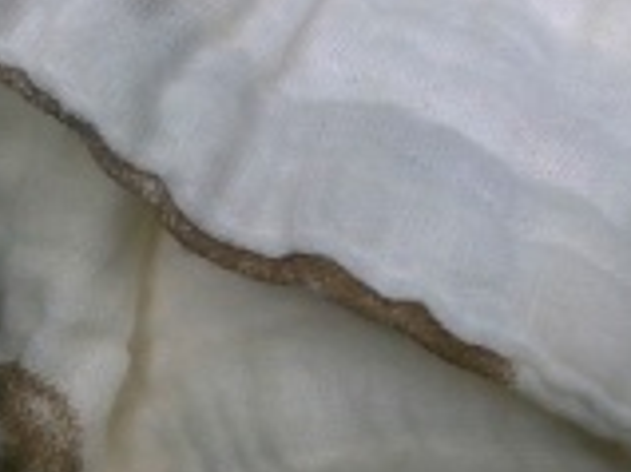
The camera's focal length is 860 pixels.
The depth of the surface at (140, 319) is 9.1 cm.
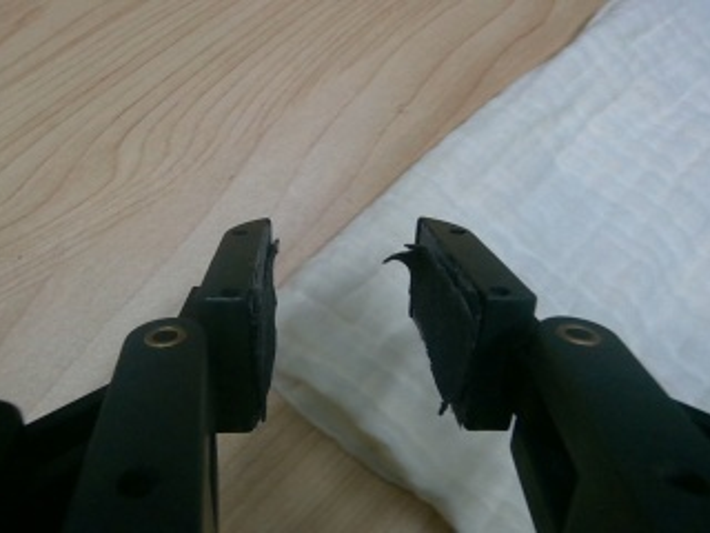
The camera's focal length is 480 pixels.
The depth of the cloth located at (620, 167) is 16.5 cm.
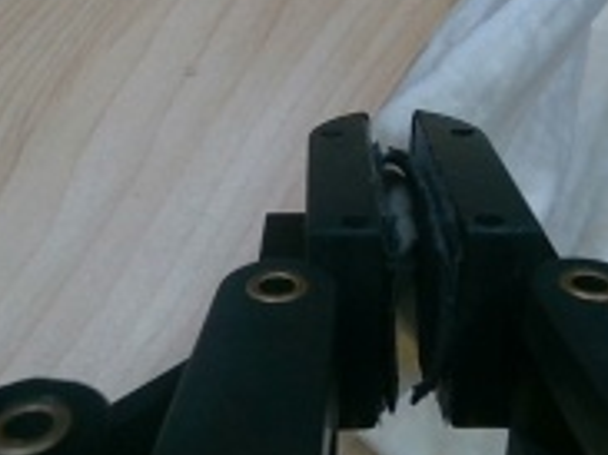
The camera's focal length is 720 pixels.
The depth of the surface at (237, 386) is 6.3 cm.
